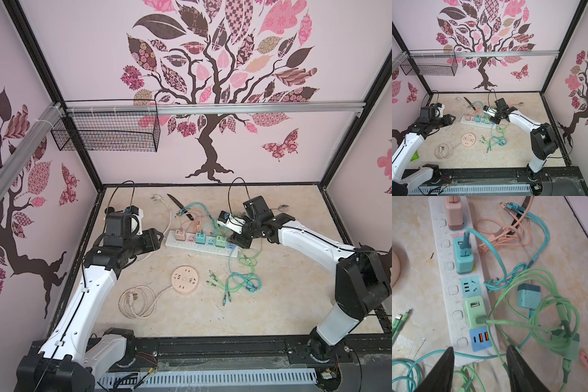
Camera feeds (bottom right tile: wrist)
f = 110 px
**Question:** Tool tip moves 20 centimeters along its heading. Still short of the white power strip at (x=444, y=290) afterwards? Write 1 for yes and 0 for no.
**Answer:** 0

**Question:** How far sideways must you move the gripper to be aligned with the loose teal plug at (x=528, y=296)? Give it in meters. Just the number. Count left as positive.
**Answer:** -0.093

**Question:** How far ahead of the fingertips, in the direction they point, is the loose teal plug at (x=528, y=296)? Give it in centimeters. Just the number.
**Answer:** 12.9

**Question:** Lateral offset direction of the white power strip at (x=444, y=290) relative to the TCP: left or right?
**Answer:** left

